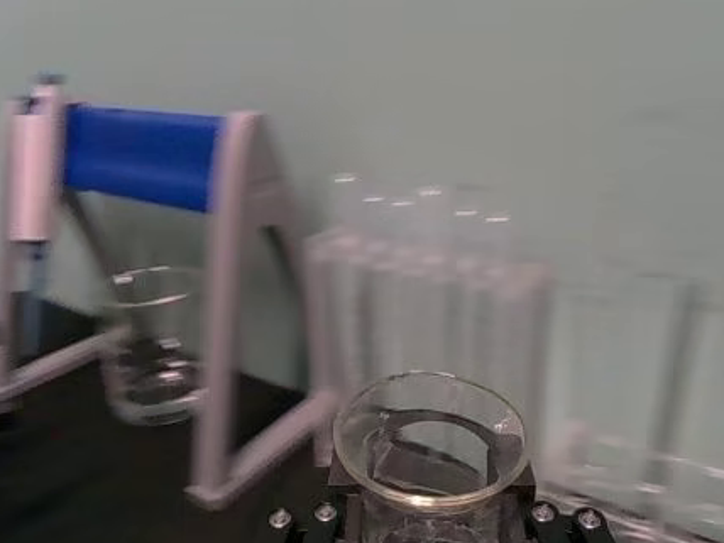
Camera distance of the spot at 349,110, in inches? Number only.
19.8
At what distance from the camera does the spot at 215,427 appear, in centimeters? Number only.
47.8
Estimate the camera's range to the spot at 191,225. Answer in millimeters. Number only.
660
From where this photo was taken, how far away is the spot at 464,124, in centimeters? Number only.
44.9
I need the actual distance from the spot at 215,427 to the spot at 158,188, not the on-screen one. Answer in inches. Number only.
7.1
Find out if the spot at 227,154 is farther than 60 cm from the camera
No.
